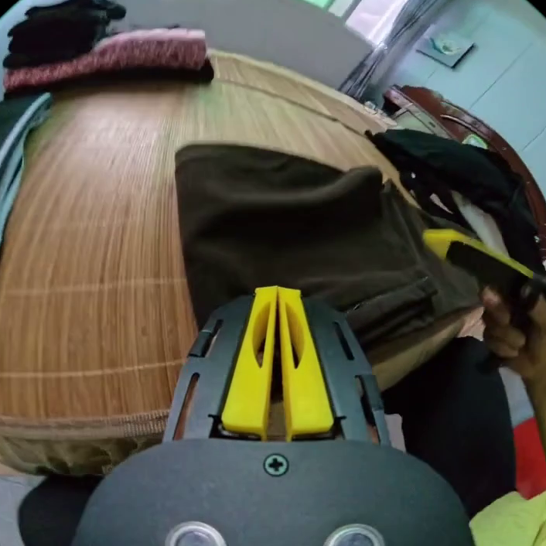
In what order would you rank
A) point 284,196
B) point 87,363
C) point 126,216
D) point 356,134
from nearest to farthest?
point 87,363 < point 126,216 < point 284,196 < point 356,134

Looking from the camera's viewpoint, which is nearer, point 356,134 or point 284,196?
point 284,196

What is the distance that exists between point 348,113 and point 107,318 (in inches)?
46.95

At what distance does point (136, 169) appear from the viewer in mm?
206

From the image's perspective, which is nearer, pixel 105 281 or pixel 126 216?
pixel 105 281

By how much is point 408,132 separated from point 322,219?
874 millimetres

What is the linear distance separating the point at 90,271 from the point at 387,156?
0.886 metres

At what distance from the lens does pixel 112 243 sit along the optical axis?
15.6 centimetres

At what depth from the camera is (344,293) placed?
19.1cm

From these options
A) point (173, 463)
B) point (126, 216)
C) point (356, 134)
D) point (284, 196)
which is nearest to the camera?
point (173, 463)

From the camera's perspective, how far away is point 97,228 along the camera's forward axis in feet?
0.514

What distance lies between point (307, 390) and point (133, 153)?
1.001 feet

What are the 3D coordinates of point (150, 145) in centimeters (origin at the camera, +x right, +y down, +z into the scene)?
(-15.8, -16.9, 23.3)

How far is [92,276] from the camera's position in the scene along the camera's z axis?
0.135 m

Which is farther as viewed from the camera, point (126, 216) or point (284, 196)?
point (284, 196)

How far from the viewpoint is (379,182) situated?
0.291 metres

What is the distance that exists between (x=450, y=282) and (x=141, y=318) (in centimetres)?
47.0

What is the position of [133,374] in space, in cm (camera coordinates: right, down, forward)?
(-9.2, 6.4, 11.6)

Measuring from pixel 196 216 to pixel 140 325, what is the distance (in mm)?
95

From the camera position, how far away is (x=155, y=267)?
16.2 cm

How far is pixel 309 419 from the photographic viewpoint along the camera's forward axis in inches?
2.28

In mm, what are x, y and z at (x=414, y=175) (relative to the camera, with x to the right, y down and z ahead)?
(484, -346, 624)

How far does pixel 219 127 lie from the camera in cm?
31.5
